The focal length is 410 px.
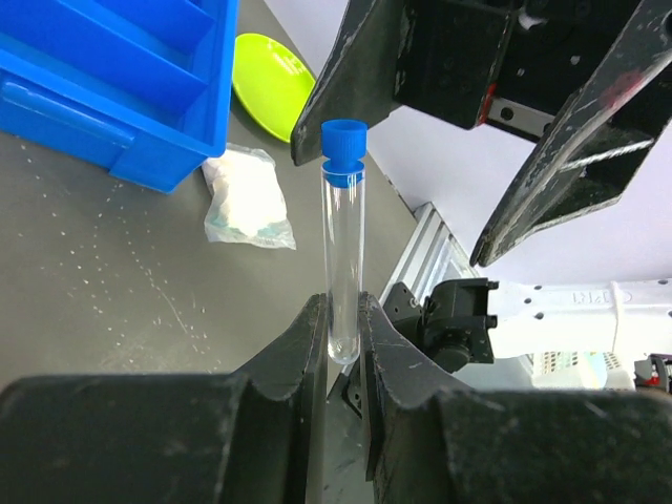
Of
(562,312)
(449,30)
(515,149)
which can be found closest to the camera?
(449,30)

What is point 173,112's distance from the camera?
1.270 feet

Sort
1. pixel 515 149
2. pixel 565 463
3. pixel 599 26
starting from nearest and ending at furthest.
pixel 565 463 < pixel 599 26 < pixel 515 149

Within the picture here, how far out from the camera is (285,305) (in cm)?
42.6

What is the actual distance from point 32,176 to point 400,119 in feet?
1.670

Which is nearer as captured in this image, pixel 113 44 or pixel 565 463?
pixel 565 463

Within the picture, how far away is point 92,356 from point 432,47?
0.953 ft

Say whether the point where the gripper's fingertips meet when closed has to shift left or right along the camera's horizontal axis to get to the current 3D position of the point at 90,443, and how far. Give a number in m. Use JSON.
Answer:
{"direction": "left", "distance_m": 0.020}

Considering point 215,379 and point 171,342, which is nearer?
point 215,379

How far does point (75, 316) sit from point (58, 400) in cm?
30.3

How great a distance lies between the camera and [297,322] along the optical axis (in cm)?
11.4

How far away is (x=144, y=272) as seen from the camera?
0.332 metres

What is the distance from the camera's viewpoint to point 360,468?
0.422 meters

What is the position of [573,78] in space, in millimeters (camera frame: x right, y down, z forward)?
(93, -69, 161)

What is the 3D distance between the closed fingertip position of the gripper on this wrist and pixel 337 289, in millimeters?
16

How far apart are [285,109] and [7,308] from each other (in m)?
0.364

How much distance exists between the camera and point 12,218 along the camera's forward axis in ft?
0.911

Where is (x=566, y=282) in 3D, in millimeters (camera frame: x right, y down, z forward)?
(403, 54, 729)

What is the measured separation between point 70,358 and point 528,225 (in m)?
0.296

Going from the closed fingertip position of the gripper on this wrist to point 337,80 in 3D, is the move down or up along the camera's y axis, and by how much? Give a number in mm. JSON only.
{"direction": "up", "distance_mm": 84}

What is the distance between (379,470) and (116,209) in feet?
1.083

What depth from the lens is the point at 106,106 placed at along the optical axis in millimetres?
263

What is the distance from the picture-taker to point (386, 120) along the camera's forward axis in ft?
2.192

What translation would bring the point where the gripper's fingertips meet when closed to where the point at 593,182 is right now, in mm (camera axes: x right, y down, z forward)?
(96, -46, 7)

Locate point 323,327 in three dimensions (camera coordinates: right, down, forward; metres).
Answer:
(-0.005, 0.020, 0.110)

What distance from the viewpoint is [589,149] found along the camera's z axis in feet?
0.429

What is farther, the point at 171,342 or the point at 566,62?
the point at 171,342
